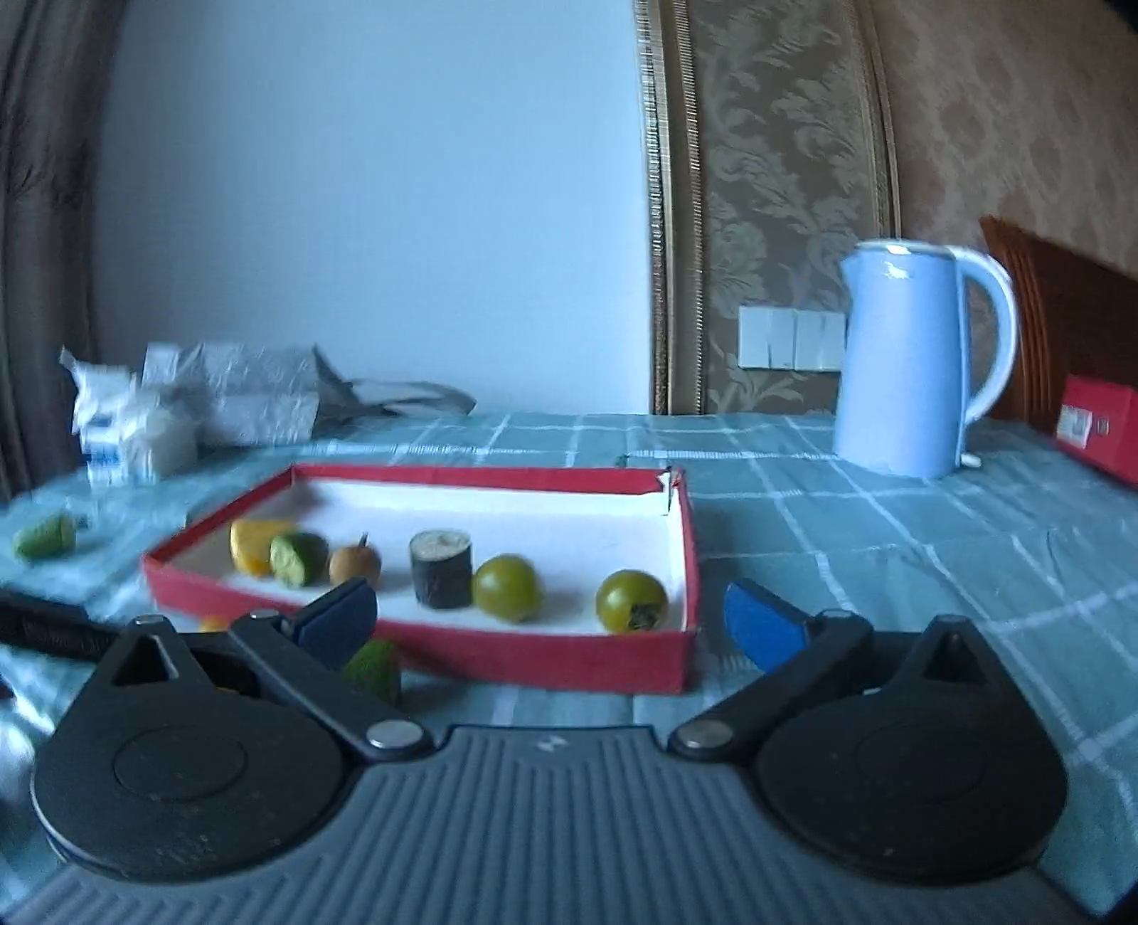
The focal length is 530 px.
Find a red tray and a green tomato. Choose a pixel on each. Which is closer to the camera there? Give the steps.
Red tray: pixel (497, 652), depth ≈ 21.0 cm
Green tomato: pixel (632, 602), depth ≈ 23.5 cm
Compare the depths: 21.0 < 23.5
Closer: red tray
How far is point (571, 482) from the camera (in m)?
0.387
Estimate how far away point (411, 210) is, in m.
0.773
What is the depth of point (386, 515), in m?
0.392
